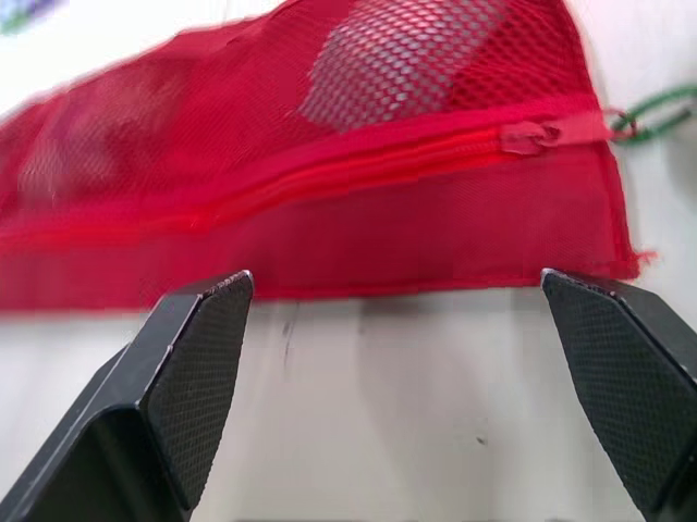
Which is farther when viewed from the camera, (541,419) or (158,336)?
(541,419)

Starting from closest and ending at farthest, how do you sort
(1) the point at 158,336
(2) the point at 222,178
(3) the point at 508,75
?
(1) the point at 158,336 → (3) the point at 508,75 → (2) the point at 222,178

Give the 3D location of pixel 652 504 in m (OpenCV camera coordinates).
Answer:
(0.046, 0.038, 0.064)

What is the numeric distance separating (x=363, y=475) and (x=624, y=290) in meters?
0.074

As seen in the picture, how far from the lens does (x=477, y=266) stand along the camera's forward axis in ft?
0.341

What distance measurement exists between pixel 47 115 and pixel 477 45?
0.186 meters

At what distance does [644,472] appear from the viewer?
2.59 inches

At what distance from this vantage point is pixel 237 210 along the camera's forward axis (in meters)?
0.135

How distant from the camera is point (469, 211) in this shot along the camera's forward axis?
10.5 centimetres

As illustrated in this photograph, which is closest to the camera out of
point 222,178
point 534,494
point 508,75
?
point 534,494

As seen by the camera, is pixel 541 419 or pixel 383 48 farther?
pixel 383 48

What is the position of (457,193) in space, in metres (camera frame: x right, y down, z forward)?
(0.027, -0.016, 0.106)

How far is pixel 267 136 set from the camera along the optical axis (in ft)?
0.458

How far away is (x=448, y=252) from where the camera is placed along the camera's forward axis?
107 mm

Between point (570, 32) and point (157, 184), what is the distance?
0.488ft

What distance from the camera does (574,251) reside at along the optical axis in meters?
0.098

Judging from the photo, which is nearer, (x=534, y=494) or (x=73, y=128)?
(x=534, y=494)

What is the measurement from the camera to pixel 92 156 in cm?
16.8

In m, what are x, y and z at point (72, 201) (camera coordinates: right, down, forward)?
(-0.107, -0.022, 0.163)

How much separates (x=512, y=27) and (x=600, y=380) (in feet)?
0.331

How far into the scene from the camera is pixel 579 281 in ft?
0.274

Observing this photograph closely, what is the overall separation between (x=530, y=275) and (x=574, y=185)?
0.024 metres

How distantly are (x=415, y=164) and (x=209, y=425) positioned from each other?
0.075 m
